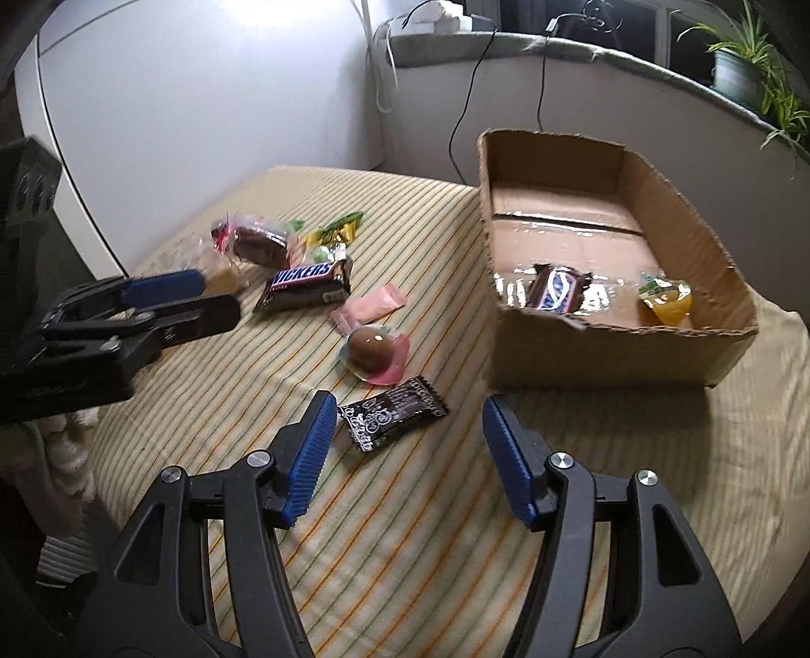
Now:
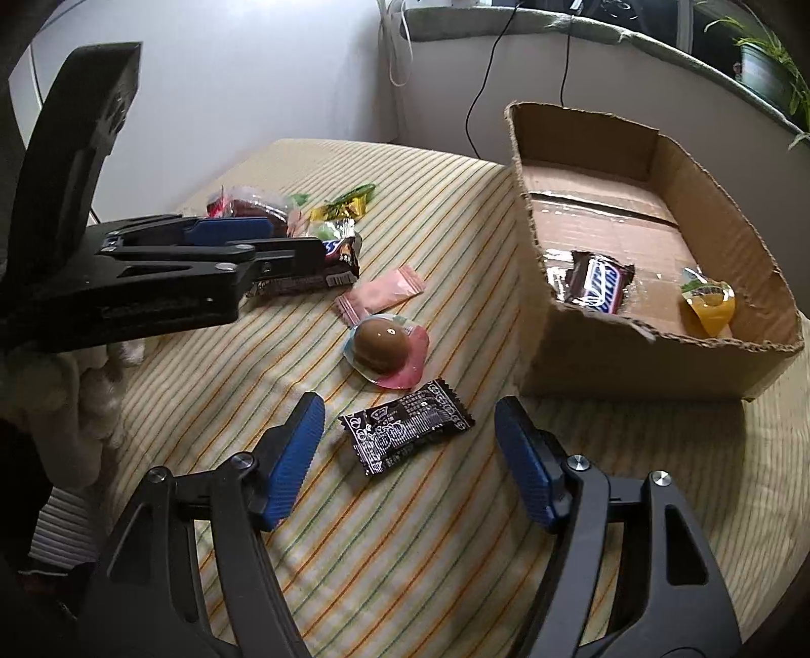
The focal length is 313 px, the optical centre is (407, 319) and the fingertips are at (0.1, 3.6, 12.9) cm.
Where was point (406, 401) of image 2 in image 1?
[391, 393]
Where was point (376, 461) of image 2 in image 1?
[367, 442]
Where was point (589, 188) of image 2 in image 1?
[557, 206]
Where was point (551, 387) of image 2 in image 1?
[514, 379]
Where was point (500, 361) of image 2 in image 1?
[471, 360]
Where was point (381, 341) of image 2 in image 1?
[370, 347]
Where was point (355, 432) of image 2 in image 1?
[349, 419]
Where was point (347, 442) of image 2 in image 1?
[343, 428]
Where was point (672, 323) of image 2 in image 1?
[630, 322]
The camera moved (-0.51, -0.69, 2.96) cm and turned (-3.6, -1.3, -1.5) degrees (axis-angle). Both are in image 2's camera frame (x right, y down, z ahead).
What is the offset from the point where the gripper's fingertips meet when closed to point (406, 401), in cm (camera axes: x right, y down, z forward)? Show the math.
Same point in image 1: (391, 393)
Lens distortion: small
Without the rotation = (391, 393) rotated by (3.6, 1.3, 1.5) degrees = (397, 372)
Parallax in y = 372 - 401 = -29 px
Pixels from centre = 372 - 319 = 53 px
Depth = (focal length * move down - pixels from centre * move ahead) / parallax = (313 * (-0.69) - 53 * 2.96) / (-29) = (-215.97 - 156.88) / (-29) = -372.85 / (-29) = 12.9 cm
Right of the camera = (x - centre x) * depth / focal length = (406 - 407) * 12.9 / 313 = 0.0 cm
Down from the camera = (y - centre y) * depth / focal length = (401 - 319) * 12.9 / 313 = 3.4 cm
Offset = (right, down, depth) - fingertips = (0.0, 3.4, 12.9) - (0.1, 3.6, 12.9) = (-0.1, -0.2, 0.0) cm
Between the fingers? yes
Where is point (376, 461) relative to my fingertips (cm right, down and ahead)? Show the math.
Same point in image 1: (367, 442)
Lens distortion: small
Without the rotation = (367, 442) rotated by (3.6, 1.3, 1.5) degrees = (372, 419)
Parallax in y = 419 - 461 = -42 px
Pixels from centre = 419 - 319 = 100 px
Depth = (focal length * move down - pixels from centre * move ahead) / parallax = (313 * (-0.69) - 100 * 2.96) / (-42) = (-215.97 - 296) / (-42) = -511.97 / (-42) = 12.2 cm
Right of the camera: about -1.3 cm
Down from the camera: about 6.0 cm
Offset = (right, down, depth) - fingertips = (-1.3, 6.0, 12.2) - (0.1, 3.6, 12.9) = (-1.4, 2.4, -0.7) cm
Between the fingers? no
